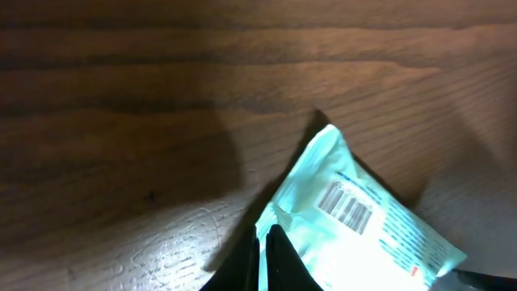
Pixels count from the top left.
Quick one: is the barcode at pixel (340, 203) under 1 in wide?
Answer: Yes
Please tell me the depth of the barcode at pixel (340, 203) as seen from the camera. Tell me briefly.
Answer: The distance between the lens and the barcode at pixel (340, 203) is 4.5 in.
